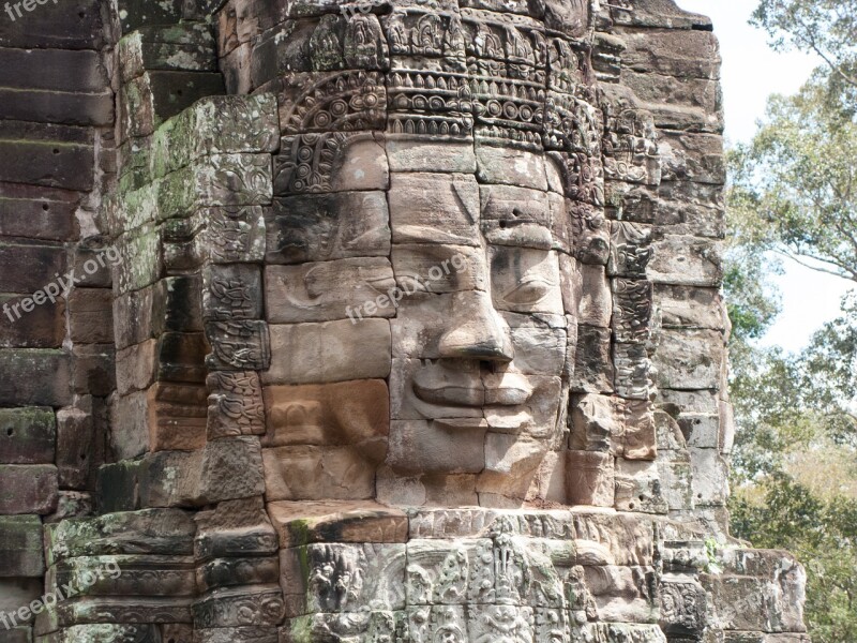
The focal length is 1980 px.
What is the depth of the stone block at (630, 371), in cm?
1299.2
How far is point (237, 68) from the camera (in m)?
12.633
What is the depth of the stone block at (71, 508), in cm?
1279.7
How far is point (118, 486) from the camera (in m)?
12.617
